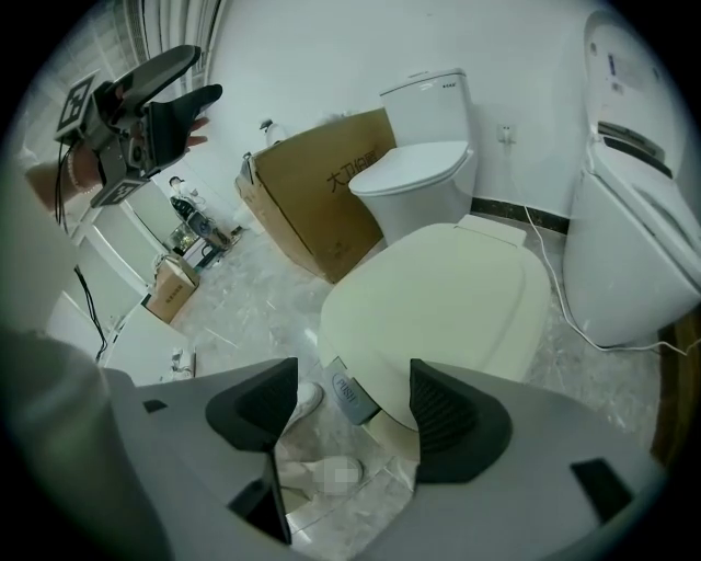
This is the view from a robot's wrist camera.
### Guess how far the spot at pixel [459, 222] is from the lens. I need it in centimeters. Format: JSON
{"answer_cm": 22.0}

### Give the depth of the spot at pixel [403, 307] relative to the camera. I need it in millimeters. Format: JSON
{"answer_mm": 136}

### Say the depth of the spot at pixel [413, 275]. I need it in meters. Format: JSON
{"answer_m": 0.148}

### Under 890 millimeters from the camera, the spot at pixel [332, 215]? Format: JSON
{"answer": true}

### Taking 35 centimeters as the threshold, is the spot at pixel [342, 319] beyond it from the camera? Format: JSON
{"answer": false}

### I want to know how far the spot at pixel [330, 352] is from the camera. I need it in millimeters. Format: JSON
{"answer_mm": 155}

